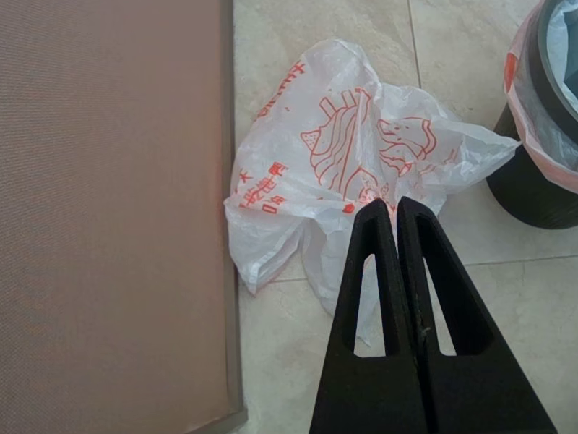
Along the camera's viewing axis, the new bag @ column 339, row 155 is 667 mm out.
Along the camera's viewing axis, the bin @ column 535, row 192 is 562 mm out.
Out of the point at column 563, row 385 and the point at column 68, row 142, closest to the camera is the point at column 68, row 142.
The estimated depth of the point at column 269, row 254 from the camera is 607 mm.
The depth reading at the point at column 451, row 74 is 783 mm.
